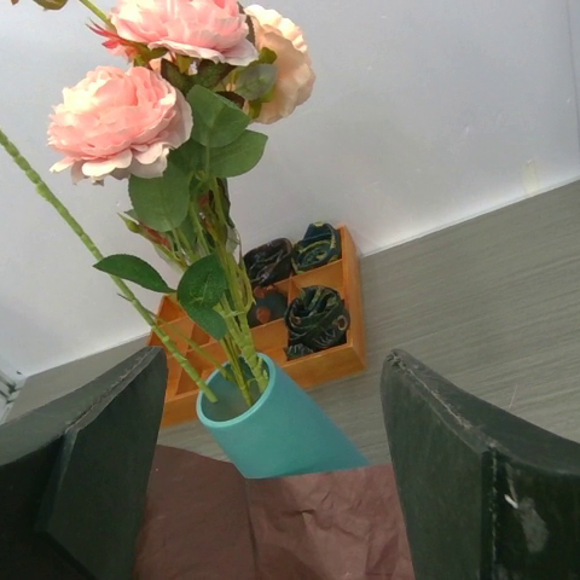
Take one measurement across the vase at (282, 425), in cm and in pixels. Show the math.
Real span ≈ 7.7 cm
Edge pixels: (237, 467), (312, 398)
Apparent span = sqrt((312 - 237)^2 + (467 - 398)^2) = 102 px
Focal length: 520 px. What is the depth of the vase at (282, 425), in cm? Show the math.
Distance from the camera = focal length * real span / apparent span = 520 * 7.7 / 102 = 39.3 cm
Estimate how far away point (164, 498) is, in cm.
63.9
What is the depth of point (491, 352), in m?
0.57
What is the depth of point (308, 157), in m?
0.74
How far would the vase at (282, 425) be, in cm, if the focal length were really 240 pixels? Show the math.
Distance from the camera = focal length * real span / apparent span = 240 * 7.7 / 102 = 18.1 cm
